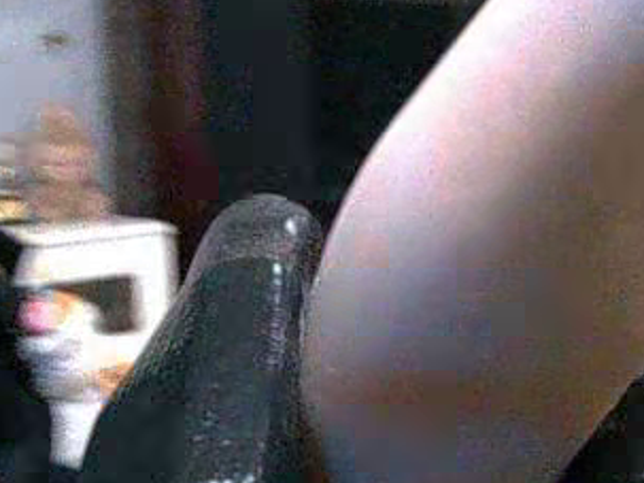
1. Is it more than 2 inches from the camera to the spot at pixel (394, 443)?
yes
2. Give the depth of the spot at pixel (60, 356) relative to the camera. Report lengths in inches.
29.6 inches
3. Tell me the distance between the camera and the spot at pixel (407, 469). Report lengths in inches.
2.4 inches
